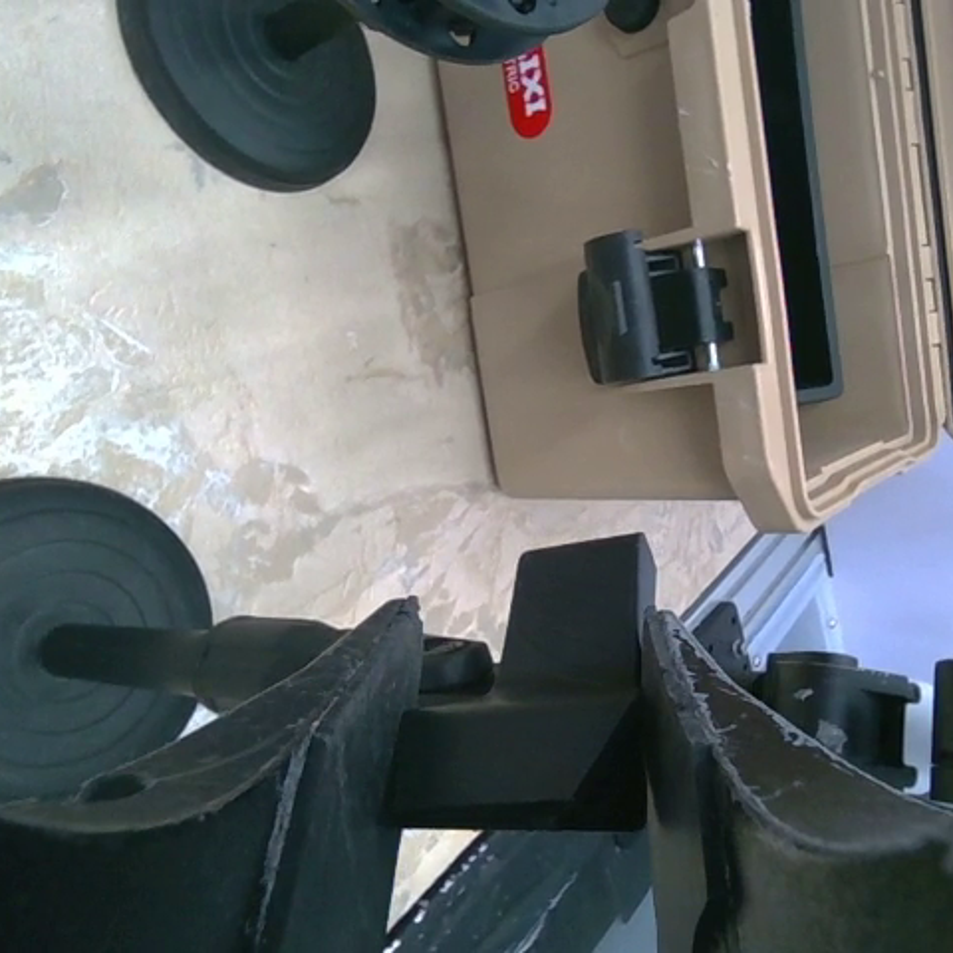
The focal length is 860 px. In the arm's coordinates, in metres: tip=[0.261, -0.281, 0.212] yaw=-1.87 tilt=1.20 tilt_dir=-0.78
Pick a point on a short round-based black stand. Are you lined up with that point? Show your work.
Short round-based black stand: pixel (18, 636)
Going straight down, the gripper lands at: (506, 622)
Offset right in the image ≈ -0.017 m
Offset up in the image ≈ -0.009 m
Image right, in the arm's axes = (cos(yaw), sin(yaw)) = (cos(-1.87), sin(-1.87)) = (-0.295, -0.956)
Image up, in the arm's axes = (-sin(yaw), cos(yaw)) = (0.956, -0.295)
Move = offset right * image right + offset up * image up = -0.017 * (-0.295, -0.956) + (-0.009) * (0.956, -0.295) = (-0.004, 0.019) m
New position = tip + move = (0.261, -0.281) + (-0.004, 0.019) = (0.257, -0.262) m
Distance to move = sqrt((-0.004)^2 + 0.019^2) = 0.019 m
Lined up (within 0.02 m)? 0.019 < 0.02, so yes
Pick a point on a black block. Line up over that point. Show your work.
Black block: pixel (578, 596)
Going straight down, the gripper lands at: (506, 622)
Offset right in the image ≈ 0.013 m
Offset up in the image ≈ 0.004 m
Image right, in the arm's axes = (cos(yaw), sin(yaw)) = (cos(-1.87), sin(-1.87)) = (-0.295, -0.956)
Image up, in the arm's axes = (-sin(yaw), cos(yaw)) = (0.956, -0.295)
Move = offset right * image right + offset up * image up = 0.013 * (-0.295, -0.956) + 0.004 * (0.956, -0.295) = (0.000, -0.014) m
New position = tip + move = (0.261, -0.281) + (0.000, -0.014) = (0.261, -0.295) m
Distance to move = sqrt(0.000^2 + (-0.014)^2) = 0.014 m
Lined up to begin with (within 0.02 m)? 0.014 < 0.02, so yes
